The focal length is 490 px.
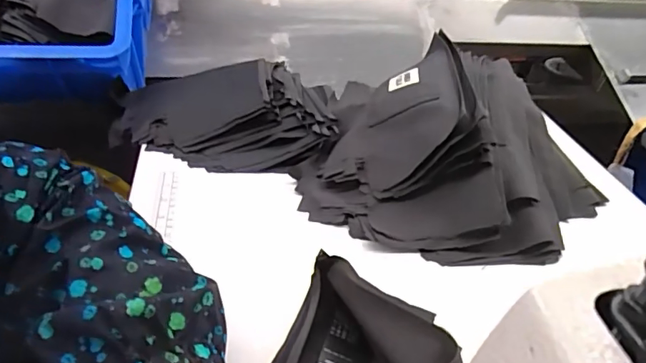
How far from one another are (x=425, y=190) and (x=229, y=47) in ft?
1.701

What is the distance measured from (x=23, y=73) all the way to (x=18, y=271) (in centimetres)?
35.8

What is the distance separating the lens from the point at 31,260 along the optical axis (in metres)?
0.315

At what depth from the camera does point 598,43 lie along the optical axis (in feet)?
3.303

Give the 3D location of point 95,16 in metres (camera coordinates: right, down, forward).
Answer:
(-0.296, -0.214, 0.643)

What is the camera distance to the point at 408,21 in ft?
3.142

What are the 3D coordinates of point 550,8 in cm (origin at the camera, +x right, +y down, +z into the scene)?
(47.6, -36.1, 103.2)

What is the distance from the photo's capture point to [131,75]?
646 millimetres

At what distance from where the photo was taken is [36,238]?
31.6 centimetres

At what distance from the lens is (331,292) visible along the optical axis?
1.218 feet

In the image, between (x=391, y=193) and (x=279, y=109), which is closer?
(x=391, y=193)

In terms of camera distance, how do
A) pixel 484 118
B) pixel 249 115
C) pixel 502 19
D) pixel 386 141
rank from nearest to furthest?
1. pixel 484 118
2. pixel 386 141
3. pixel 249 115
4. pixel 502 19

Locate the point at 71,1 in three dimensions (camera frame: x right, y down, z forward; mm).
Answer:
(-329, -236, 646)

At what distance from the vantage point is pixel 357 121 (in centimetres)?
55.0

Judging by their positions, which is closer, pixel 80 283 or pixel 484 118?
pixel 80 283

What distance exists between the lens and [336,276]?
35.5 cm

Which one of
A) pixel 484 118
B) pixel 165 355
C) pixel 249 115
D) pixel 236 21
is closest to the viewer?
pixel 165 355

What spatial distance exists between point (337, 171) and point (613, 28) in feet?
2.731

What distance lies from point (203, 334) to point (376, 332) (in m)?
0.114

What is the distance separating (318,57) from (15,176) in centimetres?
60.9

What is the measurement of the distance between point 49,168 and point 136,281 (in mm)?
114

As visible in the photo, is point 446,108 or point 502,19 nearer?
point 446,108

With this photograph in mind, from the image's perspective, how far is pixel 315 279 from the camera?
362 mm
